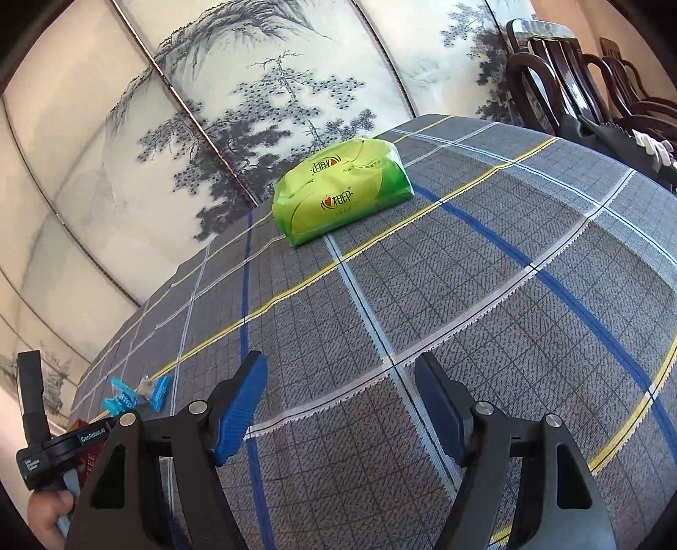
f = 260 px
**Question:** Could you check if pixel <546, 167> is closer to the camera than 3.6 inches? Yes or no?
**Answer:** no

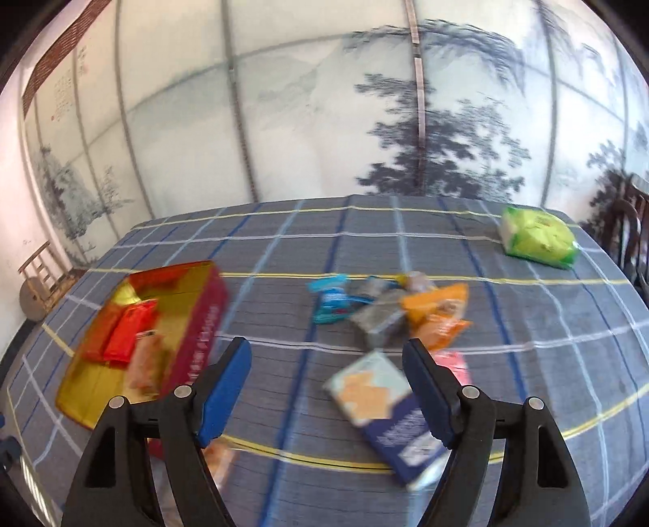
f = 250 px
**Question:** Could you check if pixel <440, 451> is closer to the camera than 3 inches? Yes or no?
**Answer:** no

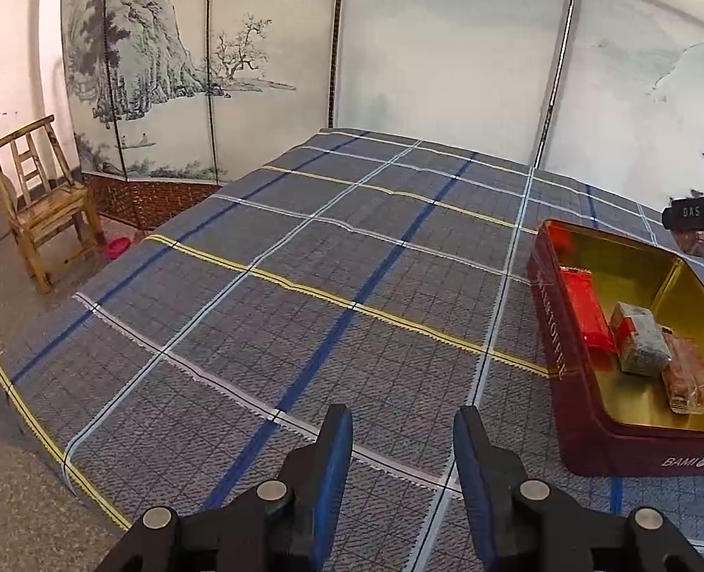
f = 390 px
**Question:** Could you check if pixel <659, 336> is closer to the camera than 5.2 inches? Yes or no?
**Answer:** no

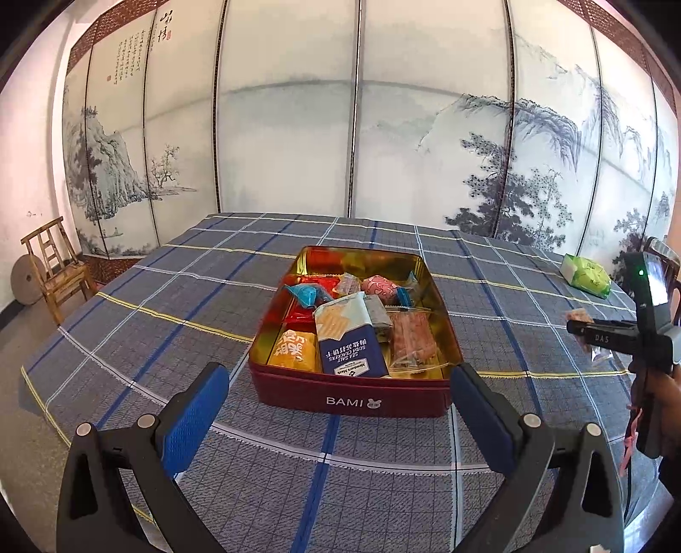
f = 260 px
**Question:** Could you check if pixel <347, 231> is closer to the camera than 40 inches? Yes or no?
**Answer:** yes

